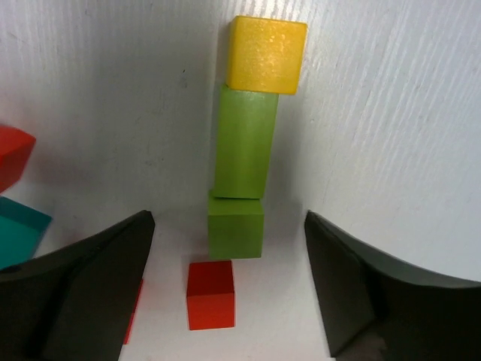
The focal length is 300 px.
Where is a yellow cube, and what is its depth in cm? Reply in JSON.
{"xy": [267, 55], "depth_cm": 10.3}
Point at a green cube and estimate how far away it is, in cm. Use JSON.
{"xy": [237, 226], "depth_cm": 13.1}
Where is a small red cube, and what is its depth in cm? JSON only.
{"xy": [209, 294], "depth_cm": 14.7}
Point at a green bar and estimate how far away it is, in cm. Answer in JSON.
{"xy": [244, 140], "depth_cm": 12.6}
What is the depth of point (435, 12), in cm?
12.3
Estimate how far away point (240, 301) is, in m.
0.184
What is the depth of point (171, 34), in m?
0.118
